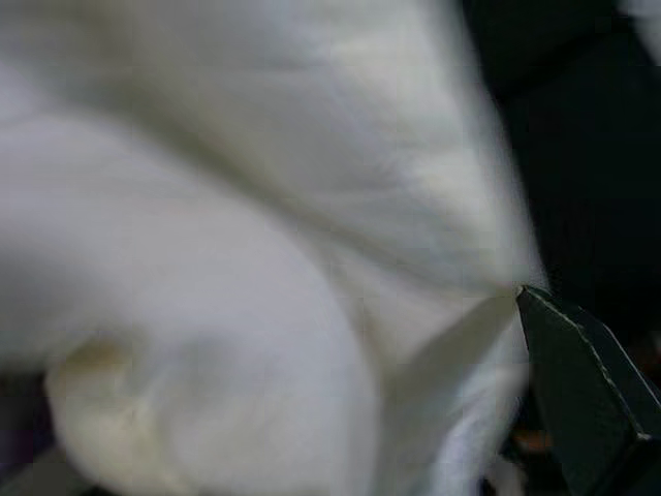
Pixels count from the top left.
Depth ordering question: point [472, 230] in front of point [619, 468] relative to the camera?
[A] No [B] Yes
Answer:
[A]
If you measured straight from point [619, 468] to point [454, 213] with a ruler, what would you get?
[A] 1.1 in [B] 2.1 in [C] 0.5 in
Answer:
[B]
Depth to point [469, 275], please.
[A] 3.9 in [B] 8.5 in
Answer:
[A]
What distance separates point [538, 380] from the camera?
[A] 2.0 in [B] 3.6 in
Answer:
[B]
What's the camera's distance to point [443, 289]?
[A] 7.6 in [B] 4.1 in [C] 2.2 in
Answer:
[B]
the camera and point [453, 282] more than 6.9 in apart?
[A] Yes [B] No
Answer:
[B]
Give me the depth of point [454, 213].
[A] 7.8 in [B] 3.6 in [C] 0.8 in [D] 1.6 in
Answer:
[B]
